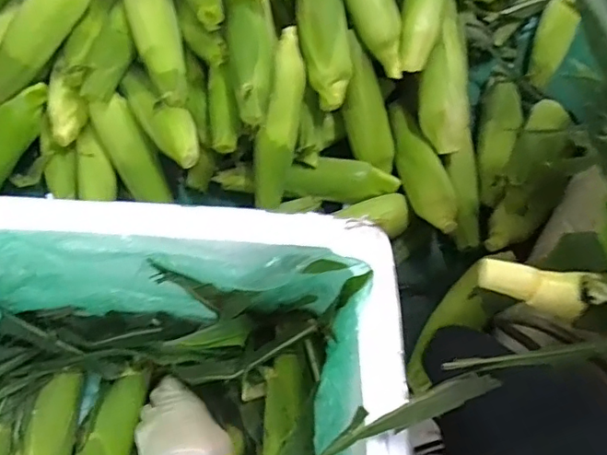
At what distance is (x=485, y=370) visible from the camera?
301mm

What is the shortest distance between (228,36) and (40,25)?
0.768ft

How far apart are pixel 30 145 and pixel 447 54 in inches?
22.72

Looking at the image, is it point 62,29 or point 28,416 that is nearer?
point 28,416

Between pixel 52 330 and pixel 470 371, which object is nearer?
pixel 470 371

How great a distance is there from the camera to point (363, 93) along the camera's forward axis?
0.699 meters

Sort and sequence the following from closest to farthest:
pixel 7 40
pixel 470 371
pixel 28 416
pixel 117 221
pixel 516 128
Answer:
pixel 470 371
pixel 117 221
pixel 28 416
pixel 7 40
pixel 516 128

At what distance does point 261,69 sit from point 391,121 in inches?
8.61

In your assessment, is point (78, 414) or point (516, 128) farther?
point (516, 128)

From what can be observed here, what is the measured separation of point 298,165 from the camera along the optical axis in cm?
71.2

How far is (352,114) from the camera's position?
2.338ft

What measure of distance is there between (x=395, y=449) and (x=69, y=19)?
628mm

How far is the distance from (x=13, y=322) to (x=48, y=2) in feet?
1.272

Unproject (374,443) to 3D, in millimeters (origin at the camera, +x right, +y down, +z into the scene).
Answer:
(46, 139, 346)

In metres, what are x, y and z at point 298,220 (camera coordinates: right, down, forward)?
(-0.004, -0.005, 0.414)

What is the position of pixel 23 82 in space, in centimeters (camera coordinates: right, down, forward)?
(-36.1, -18.7, 66.5)

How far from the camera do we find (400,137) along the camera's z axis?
29.23 inches

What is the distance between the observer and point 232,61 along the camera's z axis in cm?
64.8

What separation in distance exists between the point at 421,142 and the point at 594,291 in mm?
461

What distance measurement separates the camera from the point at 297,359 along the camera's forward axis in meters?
0.496

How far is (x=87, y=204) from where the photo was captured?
398 mm

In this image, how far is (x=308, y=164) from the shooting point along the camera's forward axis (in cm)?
71.4

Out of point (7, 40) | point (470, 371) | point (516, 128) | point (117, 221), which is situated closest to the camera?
point (470, 371)
